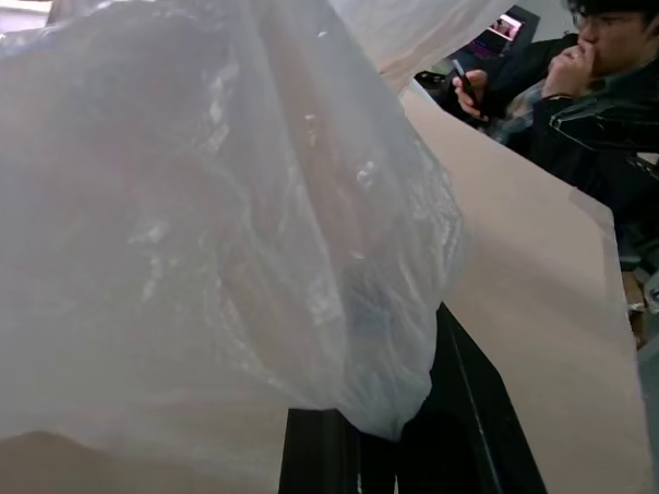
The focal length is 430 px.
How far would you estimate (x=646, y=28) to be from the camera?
808 millimetres

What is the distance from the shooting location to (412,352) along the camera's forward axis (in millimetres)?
64

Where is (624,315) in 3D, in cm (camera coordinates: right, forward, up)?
(23.1, 33.1, -5.4)

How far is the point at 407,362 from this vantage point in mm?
63

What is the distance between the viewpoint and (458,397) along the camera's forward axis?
60 mm

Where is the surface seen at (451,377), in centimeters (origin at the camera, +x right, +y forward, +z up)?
(1.7, 6.1, -1.9)

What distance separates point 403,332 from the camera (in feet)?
0.21

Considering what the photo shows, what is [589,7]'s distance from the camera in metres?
0.83

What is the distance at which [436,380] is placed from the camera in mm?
62

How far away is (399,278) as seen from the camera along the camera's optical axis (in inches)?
2.73

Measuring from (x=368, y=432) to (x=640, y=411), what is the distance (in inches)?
10.76

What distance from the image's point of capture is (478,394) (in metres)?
0.06

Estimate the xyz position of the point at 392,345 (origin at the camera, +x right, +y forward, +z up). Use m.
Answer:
(0.009, 0.064, -0.015)
